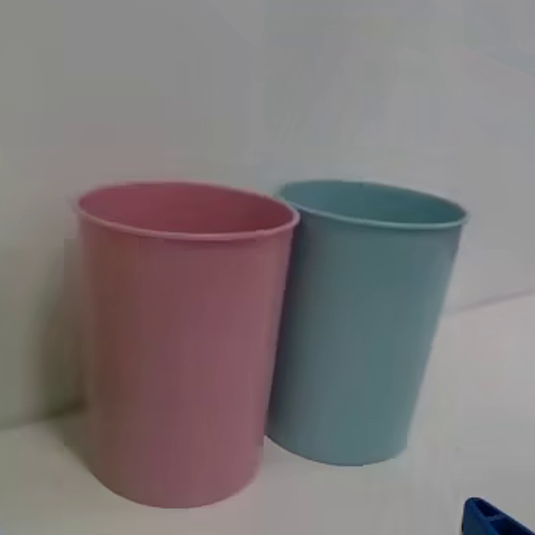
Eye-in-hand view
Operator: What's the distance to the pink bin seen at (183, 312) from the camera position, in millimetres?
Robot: I'd say 406mm.
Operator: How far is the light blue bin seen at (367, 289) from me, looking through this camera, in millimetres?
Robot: Roughly 474mm.
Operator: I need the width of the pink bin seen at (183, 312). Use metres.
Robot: About 0.141m, judging by the image.
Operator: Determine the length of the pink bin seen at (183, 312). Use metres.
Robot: Around 0.267m long.
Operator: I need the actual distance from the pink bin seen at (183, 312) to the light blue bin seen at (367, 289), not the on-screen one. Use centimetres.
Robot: Approximately 15.4cm.
